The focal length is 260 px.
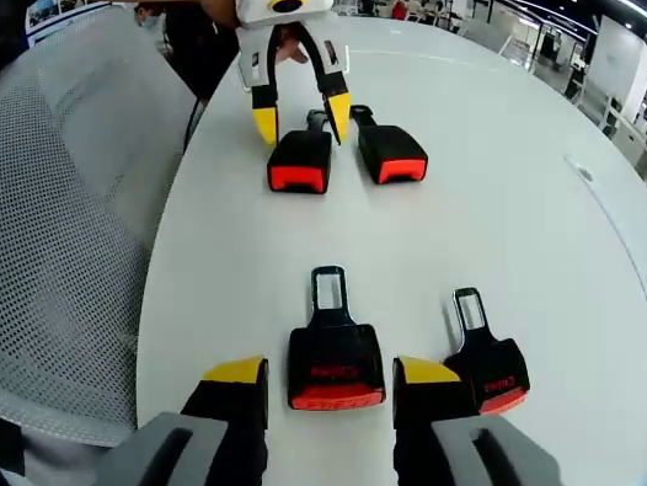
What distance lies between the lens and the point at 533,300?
0.530 ft

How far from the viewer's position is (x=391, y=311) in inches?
6.37

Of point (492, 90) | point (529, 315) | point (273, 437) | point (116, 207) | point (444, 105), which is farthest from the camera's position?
point (492, 90)

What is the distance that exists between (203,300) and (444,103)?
41.1 centimetres

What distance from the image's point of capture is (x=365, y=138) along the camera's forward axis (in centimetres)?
23.2

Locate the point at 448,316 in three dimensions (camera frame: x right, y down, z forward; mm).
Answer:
(85, 50, 158)

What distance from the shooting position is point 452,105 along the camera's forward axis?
333 millimetres

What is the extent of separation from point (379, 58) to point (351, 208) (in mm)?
452

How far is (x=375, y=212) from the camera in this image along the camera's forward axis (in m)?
0.212

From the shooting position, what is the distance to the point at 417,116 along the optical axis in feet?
1.004

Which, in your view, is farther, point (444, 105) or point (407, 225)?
point (444, 105)

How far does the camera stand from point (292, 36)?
19.9cm

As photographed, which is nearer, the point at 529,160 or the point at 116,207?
the point at 116,207

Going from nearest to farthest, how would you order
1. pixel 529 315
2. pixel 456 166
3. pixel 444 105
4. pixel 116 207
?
pixel 529 315 < pixel 116 207 < pixel 456 166 < pixel 444 105

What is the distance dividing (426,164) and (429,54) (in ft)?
1.777

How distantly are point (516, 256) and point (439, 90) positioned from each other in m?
0.327

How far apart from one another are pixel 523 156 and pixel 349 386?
377 millimetres

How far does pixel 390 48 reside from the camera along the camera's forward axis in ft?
1.686

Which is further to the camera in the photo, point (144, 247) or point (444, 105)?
point (444, 105)

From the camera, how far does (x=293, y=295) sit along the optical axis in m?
0.168

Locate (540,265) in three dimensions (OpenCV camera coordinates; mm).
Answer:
(204, 19, 182)

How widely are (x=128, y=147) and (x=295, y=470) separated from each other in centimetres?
31.6

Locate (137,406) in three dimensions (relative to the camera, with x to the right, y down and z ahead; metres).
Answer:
(-0.124, 0.108, 0.114)
